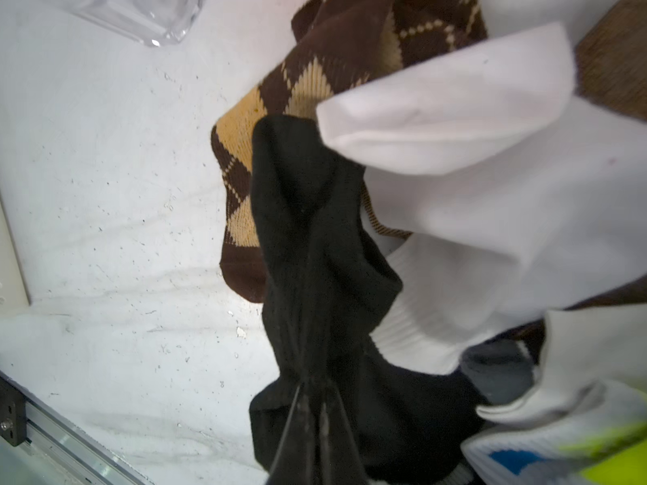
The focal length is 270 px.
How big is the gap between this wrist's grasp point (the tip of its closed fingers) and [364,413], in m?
0.077

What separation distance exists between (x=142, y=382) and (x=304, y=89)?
26.6 centimetres

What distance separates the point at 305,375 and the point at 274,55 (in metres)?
0.162

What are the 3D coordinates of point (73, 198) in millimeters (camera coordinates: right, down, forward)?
(-223, -36, 234)

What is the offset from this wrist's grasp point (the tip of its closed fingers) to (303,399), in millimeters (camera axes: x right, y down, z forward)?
(-4, -7, -15)

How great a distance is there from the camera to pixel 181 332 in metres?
0.214

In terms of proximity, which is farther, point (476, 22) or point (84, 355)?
point (84, 355)

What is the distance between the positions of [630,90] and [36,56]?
0.394m

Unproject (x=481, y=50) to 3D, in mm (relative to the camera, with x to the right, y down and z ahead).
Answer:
(48, -55, 85)

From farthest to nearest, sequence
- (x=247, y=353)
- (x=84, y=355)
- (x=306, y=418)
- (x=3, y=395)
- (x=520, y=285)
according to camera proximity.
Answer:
(x=3, y=395), (x=84, y=355), (x=247, y=353), (x=520, y=285), (x=306, y=418)

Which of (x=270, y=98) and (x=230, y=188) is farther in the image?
(x=230, y=188)

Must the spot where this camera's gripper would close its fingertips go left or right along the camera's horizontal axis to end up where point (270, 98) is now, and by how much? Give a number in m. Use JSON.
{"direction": "left", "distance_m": 0.022}

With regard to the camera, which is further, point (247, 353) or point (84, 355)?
point (84, 355)

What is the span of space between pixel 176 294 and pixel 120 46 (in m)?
0.177

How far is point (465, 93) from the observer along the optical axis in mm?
84

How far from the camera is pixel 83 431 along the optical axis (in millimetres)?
283

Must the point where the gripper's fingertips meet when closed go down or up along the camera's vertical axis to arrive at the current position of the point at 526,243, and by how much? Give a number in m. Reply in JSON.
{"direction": "up", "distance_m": 0.050}

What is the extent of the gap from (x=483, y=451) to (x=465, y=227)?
10.9 centimetres

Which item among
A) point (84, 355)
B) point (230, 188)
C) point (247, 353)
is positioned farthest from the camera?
point (84, 355)

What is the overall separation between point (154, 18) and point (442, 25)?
0.533 ft

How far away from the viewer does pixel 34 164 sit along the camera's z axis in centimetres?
24.6

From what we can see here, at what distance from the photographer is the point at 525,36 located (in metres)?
0.082

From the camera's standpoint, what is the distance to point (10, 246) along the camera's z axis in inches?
10.82

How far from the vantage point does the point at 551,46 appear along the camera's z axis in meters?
0.080

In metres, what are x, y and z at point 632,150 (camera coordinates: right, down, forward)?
(0.081, -0.022, 0.074)

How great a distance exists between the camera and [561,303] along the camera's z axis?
10.2 cm

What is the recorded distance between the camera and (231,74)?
0.556 ft
